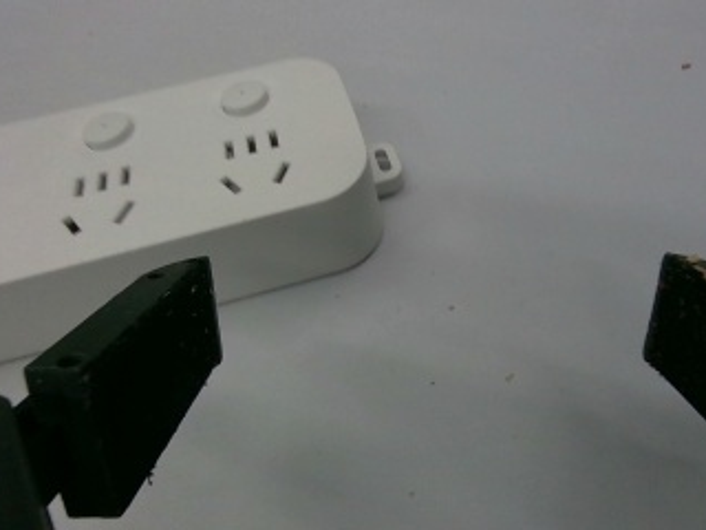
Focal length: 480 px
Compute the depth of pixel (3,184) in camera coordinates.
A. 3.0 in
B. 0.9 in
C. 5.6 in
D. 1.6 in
C

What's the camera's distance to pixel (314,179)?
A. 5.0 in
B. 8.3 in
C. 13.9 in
A

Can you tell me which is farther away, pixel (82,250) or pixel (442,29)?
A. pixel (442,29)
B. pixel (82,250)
A

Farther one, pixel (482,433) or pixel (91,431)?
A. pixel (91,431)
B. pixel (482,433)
B

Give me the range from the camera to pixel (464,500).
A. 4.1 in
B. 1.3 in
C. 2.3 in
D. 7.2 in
A

